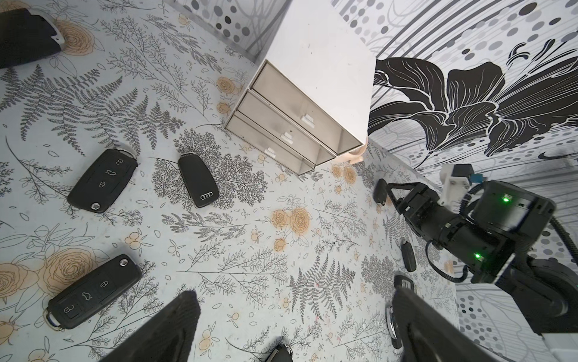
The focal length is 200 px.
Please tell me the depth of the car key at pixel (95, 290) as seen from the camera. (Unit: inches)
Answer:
About 7.5 in.
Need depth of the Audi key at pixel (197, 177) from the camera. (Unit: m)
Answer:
About 0.261 m.
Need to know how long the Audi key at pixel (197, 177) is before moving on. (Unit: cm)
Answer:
About 6.8 cm.
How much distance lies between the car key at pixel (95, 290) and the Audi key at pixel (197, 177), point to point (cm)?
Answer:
About 13.9 cm.
